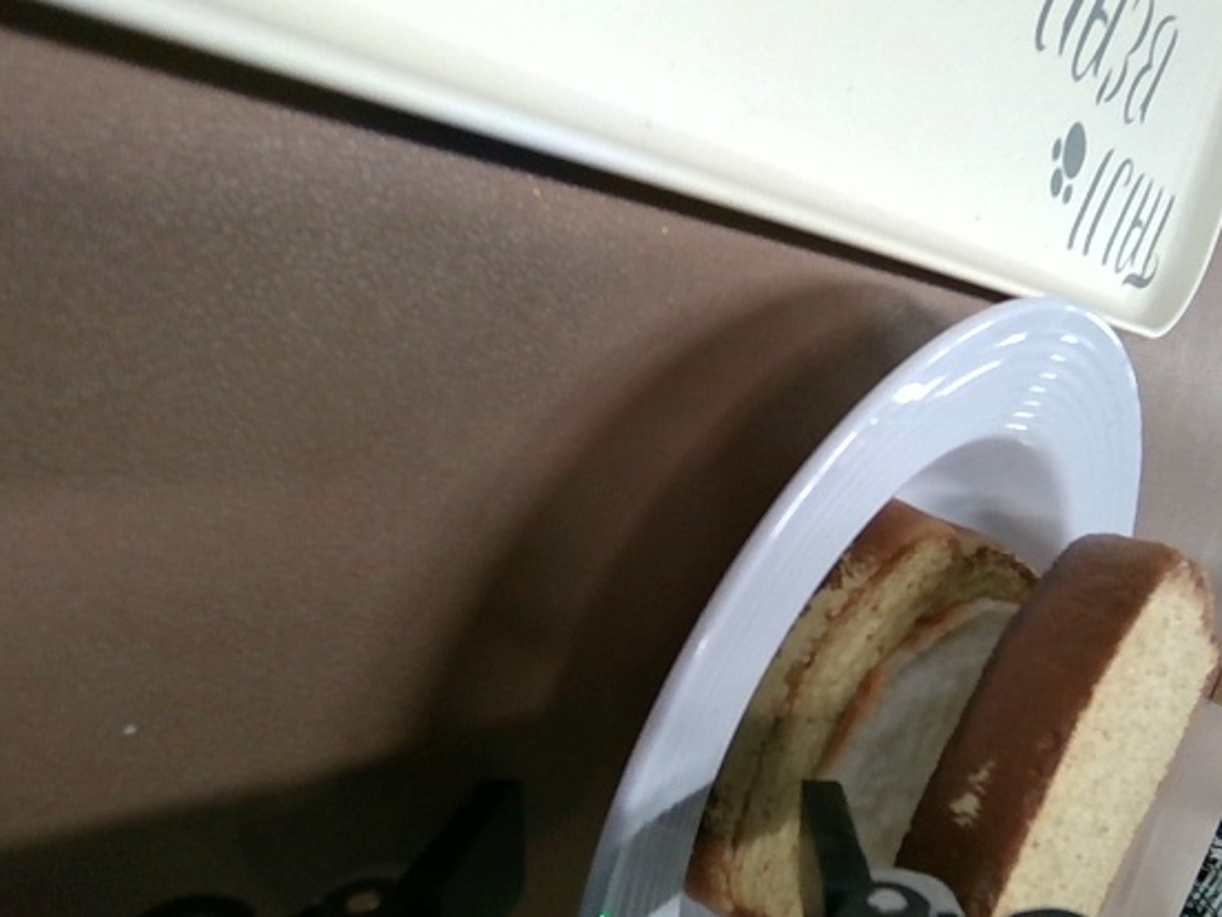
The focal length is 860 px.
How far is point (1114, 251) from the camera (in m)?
0.267
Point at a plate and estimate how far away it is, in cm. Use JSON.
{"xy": [1003, 430], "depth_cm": 19.1}
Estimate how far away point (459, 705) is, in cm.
14.0
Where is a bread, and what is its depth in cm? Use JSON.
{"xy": [906, 574], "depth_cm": 18.2}
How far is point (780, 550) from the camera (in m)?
0.131
